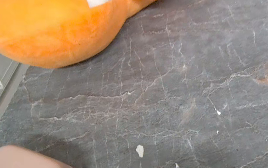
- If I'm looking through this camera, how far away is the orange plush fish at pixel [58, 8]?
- It's about 20.6 cm away.
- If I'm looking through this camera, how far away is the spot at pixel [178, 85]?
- It's about 20.4 cm away.
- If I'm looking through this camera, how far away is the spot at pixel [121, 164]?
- It's about 18.4 cm away.
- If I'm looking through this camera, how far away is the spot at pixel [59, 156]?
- It's about 21.2 cm away.
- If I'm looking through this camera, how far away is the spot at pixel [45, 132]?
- It's about 23.2 cm away.
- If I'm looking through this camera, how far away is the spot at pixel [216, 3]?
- It's about 24.8 cm away.
